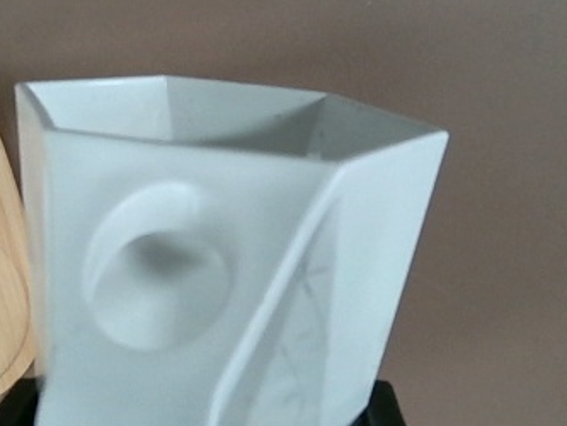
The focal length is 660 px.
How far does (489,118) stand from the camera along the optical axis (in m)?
0.434

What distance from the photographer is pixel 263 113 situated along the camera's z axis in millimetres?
189

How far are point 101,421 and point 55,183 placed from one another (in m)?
0.047

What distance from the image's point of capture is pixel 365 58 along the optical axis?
0.397 metres

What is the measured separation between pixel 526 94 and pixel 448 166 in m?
0.070

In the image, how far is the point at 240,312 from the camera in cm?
12.8

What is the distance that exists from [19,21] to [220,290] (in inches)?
10.55

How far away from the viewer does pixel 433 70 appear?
1.351ft

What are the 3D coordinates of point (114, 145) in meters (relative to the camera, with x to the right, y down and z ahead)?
(-0.030, -0.012, 0.116)

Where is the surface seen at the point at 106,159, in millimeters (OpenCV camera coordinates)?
(-32, -10, 116)

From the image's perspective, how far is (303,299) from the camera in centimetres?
13.1

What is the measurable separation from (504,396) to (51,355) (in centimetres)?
44.9

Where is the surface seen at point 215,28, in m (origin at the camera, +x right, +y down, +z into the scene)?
(-0.039, -0.104, 0.365)

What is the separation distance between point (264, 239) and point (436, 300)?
361mm

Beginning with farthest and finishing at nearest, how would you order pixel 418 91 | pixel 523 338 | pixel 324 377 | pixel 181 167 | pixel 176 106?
pixel 523 338
pixel 418 91
pixel 176 106
pixel 324 377
pixel 181 167

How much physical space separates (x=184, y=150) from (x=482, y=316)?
40.3cm

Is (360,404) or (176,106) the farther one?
(176,106)

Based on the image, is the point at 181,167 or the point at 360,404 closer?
the point at 181,167

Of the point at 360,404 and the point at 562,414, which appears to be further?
the point at 562,414

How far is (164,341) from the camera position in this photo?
0.129 metres

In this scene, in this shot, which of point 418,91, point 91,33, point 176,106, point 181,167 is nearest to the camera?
point 181,167

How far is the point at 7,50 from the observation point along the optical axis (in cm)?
33.6

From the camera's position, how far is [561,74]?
1.441 feet
